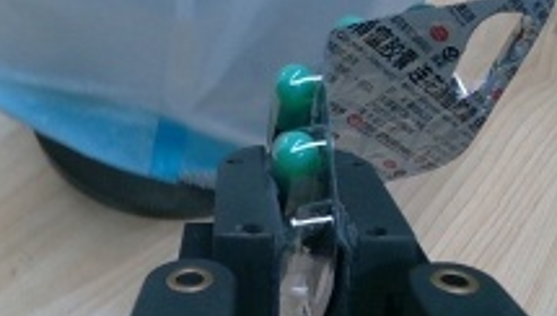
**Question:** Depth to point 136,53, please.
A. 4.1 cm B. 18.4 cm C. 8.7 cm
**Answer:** B. 18.4 cm

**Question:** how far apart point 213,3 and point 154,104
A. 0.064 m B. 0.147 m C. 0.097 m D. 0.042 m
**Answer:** A. 0.064 m

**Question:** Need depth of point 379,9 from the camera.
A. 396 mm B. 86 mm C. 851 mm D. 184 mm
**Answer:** D. 184 mm

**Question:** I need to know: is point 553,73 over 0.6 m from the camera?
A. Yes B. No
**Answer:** B. No

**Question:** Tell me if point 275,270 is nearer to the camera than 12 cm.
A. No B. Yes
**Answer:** B. Yes

